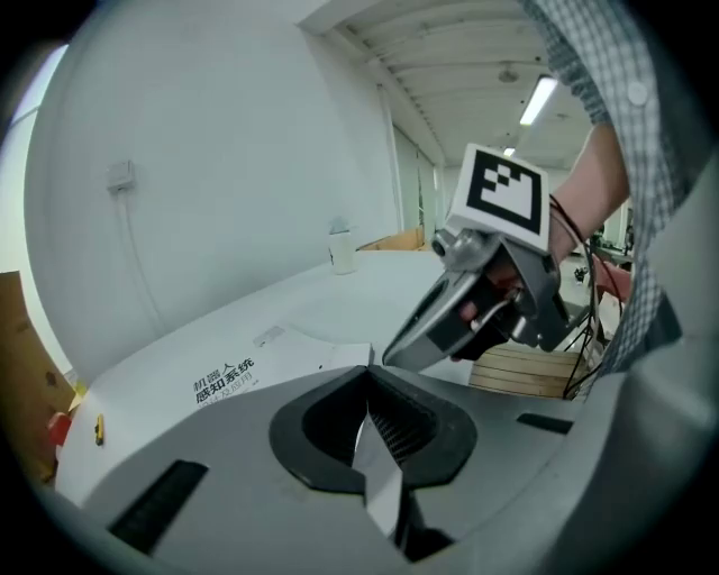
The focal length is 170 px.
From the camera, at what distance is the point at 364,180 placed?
115.2 cm

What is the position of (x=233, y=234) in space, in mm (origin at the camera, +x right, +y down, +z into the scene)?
(-474, -187, 521)

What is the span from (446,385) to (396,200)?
6.079ft

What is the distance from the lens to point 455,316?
0.10m

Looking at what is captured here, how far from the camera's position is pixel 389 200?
1535 millimetres

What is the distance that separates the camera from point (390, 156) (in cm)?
147.4

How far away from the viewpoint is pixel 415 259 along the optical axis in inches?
22.91

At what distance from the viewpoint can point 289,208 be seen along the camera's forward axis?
2.291ft

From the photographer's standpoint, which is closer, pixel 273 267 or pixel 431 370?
pixel 431 370

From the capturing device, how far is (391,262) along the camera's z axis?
0.60m

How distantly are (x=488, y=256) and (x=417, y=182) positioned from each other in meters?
3.48

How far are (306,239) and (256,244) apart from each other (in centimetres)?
25.5

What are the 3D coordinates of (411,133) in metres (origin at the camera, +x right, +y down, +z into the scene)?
(0.816, -2.536, 2.206)

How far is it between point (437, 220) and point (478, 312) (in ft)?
16.85

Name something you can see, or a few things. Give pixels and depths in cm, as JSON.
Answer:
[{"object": "notebook", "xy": [237, 376], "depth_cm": 18.1}]

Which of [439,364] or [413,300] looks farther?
[413,300]

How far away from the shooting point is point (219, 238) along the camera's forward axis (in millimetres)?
484

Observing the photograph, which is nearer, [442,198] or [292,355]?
[292,355]
